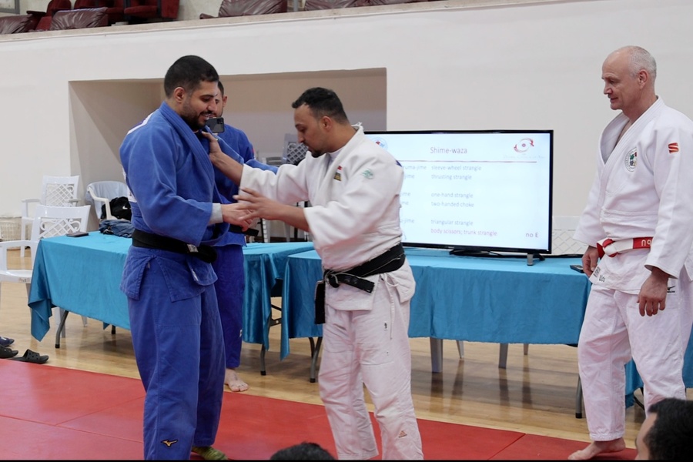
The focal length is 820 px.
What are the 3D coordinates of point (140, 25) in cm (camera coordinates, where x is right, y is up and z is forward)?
(-239, 238, 951)

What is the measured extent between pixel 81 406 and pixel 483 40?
4.81 metres

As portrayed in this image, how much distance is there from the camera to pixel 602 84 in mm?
6621

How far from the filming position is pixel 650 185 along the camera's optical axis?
289 centimetres

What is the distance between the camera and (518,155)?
14.2 ft

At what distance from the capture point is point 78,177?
1032 centimetres

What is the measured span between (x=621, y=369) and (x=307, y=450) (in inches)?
83.1

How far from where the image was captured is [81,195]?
10609 mm

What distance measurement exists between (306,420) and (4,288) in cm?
499

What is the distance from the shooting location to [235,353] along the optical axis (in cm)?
441

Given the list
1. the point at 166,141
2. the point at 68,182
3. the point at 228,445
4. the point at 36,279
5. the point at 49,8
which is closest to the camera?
the point at 166,141

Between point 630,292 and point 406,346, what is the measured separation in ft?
2.74

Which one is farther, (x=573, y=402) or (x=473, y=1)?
(x=473, y=1)

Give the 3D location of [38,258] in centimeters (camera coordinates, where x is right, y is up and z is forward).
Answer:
(-199, -18, 529)

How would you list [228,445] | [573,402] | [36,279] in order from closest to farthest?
[228,445] < [573,402] < [36,279]

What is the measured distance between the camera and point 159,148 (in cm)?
275

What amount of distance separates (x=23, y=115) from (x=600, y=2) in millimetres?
7519

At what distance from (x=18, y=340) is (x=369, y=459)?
136 inches

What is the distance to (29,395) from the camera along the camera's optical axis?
4.17 meters

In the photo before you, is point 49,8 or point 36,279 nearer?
point 36,279

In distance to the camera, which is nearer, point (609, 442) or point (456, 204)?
point (609, 442)

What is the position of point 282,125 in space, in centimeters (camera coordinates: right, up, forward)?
(-85, 139, 1084)

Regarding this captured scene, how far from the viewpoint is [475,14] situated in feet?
23.8
